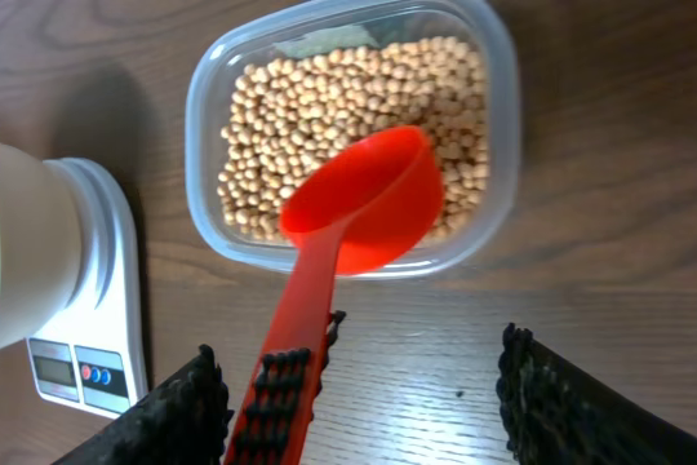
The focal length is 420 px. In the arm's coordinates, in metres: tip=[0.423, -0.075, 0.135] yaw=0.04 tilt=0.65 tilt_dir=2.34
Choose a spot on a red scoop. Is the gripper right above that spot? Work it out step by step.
Red scoop: at (376, 212)
Where the gripper would land: (347, 384)
Error right in the picture ~ -0.010 m (measured in the arm's xy plane; from this camera angle, the point appears right of the landing spot)
Error up in the picture ~ 0.042 m
Picture right, in the arm's axes = (cos(yaw), sin(yaw)) = (cos(0.04), sin(0.04)) = (0.999, 0.040)
Picture up, in the arm's axes = (-sin(yaw), cos(yaw)) = (-0.040, 0.999)
Move = error right * picture right + error up * picture up = -0.010 * (0.999, 0.040) + 0.042 * (-0.040, 0.999) = (-0.012, 0.042) m
New position = tip + move = (0.423, -0.075) + (-0.012, 0.042) = (0.411, -0.033) m
Distance to move = sqrt((-0.012)**2 + 0.042**2) = 0.044 m
Lined up (within 0.02 m)? 0.044 >= 0.02, so no
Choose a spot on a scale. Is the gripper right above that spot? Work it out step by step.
Scale: at (87, 344)
Where the gripper would land: (347, 384)
Error right in the picture ~ -0.314 m
Error up in the picture ~ -0.052 m (measured in the arm's xy plane; from this camera angle, the point appears above the landing spot)
Picture right, in the arm's axes = (cos(yaw), sin(yaw)) = (cos(0.04), sin(0.04)) = (0.999, 0.040)
Picture up, in the arm's axes = (-sin(yaw), cos(yaw)) = (-0.040, 0.999)
Move = error right * picture right + error up * picture up = -0.314 * (0.999, 0.040) + (-0.052) * (-0.040, 0.999) = (-0.312, -0.065) m
New position = tip + move = (0.423, -0.075) + (-0.312, -0.065) = (0.111, -0.140) m
Distance to move = sqrt((-0.312)**2 + (-0.065)**2) = 0.319 m
Lined up (within 0.02 m)? 0.319 >= 0.02, so no
